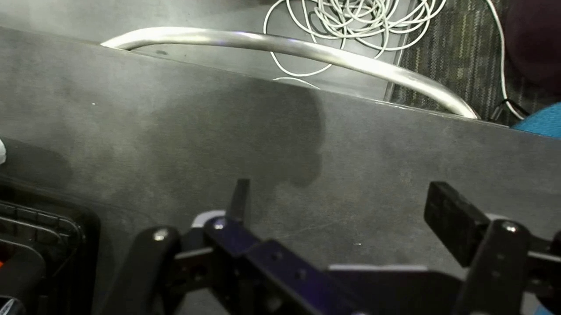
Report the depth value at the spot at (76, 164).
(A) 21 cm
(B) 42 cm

B

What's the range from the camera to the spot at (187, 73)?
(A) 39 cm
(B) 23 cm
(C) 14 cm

A

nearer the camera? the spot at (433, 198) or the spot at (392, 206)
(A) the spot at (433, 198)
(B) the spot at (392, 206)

A

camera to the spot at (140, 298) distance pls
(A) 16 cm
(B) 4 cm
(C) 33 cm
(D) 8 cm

D

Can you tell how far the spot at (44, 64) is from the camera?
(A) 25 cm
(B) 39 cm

B

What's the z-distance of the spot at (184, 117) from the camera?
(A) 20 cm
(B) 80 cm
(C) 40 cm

C

